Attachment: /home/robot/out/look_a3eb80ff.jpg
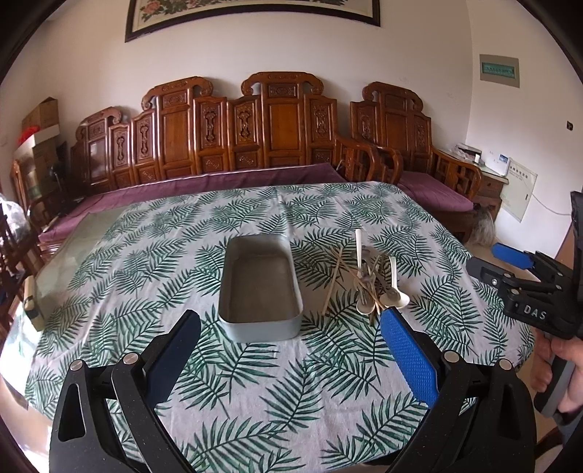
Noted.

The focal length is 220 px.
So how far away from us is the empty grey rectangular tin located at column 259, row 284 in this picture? 0.411 m.
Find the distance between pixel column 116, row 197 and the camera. 1.091 m.
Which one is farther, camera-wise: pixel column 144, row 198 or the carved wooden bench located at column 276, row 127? The carved wooden bench located at column 276, row 127.
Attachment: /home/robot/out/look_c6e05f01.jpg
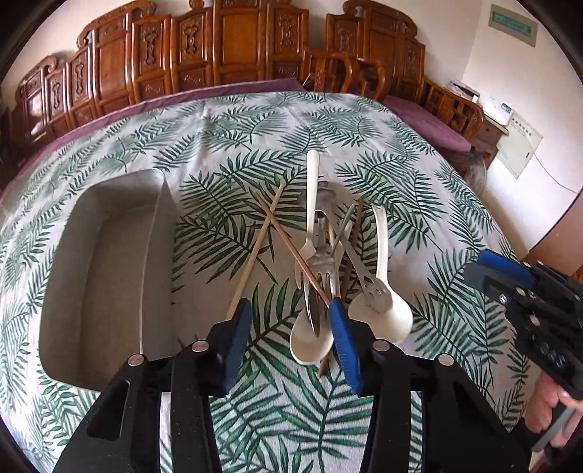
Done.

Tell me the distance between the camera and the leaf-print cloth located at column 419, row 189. 0.299 m.
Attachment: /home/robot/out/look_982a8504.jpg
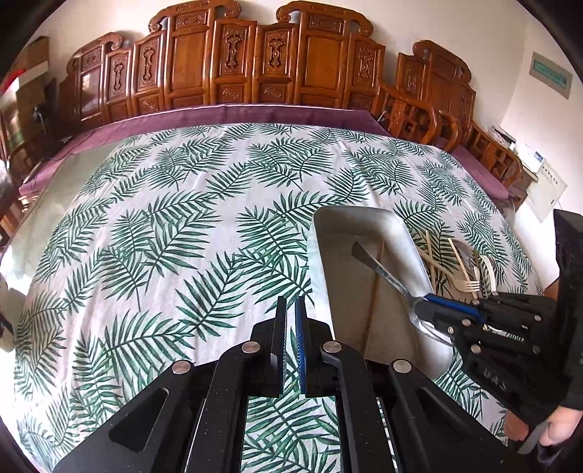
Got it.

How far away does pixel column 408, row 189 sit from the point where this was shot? 0.408 m.
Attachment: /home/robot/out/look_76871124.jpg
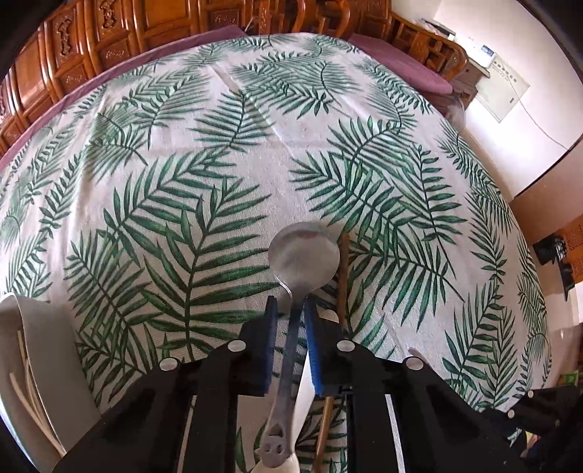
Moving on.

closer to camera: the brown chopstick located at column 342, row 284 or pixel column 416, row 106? The brown chopstick located at column 342, row 284.
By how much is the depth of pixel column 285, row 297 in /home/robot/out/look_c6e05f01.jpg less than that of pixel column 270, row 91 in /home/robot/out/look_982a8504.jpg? 0.768 m.
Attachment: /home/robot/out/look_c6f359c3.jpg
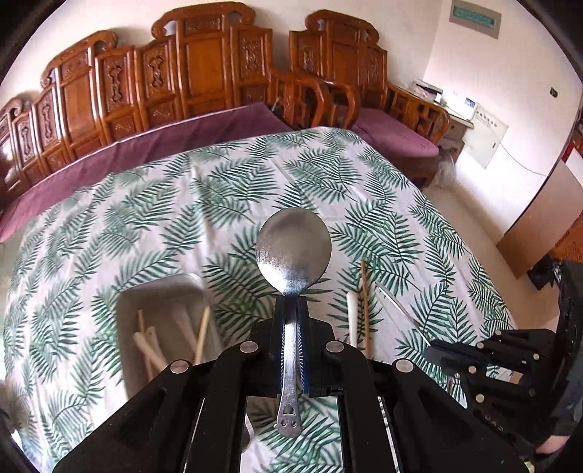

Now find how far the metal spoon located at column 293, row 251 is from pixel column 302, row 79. 0.831 m.
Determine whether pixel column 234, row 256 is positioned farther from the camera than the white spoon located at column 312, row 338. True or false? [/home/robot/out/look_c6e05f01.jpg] True.
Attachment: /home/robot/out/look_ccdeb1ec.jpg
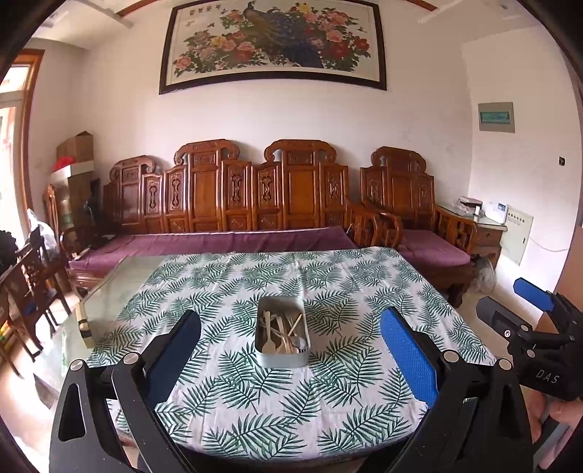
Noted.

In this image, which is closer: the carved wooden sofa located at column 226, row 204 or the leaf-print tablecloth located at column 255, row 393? The leaf-print tablecloth.
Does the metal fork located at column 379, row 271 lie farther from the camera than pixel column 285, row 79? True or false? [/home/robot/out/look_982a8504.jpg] False.
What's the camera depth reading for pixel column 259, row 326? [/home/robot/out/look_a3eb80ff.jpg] 0.286 m.
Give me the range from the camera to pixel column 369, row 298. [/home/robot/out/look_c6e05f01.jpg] 0.185 m.
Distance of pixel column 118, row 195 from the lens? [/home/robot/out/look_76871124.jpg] 0.142 m.
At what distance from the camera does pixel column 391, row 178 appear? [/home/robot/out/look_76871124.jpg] 0.180 m.
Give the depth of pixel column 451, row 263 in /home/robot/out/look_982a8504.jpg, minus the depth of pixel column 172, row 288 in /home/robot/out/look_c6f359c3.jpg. 0.051 m.
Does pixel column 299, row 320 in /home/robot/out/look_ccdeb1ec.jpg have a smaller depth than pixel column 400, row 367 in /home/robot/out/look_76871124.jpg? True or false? False.
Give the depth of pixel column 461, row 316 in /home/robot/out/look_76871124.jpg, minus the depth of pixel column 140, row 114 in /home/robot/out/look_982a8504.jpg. -0.755 m.
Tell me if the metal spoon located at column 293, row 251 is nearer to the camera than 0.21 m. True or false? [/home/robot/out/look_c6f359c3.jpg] True.
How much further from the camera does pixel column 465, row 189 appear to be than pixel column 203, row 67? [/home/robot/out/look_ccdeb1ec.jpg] 0.473 m.
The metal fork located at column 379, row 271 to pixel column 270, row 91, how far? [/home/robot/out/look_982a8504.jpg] 1.107 m.
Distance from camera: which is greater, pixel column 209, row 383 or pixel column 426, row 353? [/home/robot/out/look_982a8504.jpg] Pixel column 426, row 353.
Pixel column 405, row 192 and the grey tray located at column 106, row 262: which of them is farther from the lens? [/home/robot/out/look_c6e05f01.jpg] Pixel column 405, row 192.
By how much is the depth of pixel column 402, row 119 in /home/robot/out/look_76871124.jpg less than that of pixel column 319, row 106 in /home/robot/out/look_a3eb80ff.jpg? 1.002 m.
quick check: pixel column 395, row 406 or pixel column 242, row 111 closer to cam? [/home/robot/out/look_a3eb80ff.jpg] Pixel column 395, row 406.
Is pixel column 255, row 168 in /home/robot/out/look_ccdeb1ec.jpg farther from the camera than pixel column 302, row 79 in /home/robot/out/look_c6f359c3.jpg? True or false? True.
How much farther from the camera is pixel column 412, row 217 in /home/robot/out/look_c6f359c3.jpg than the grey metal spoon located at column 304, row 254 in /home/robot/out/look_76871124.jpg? 0.281 m.
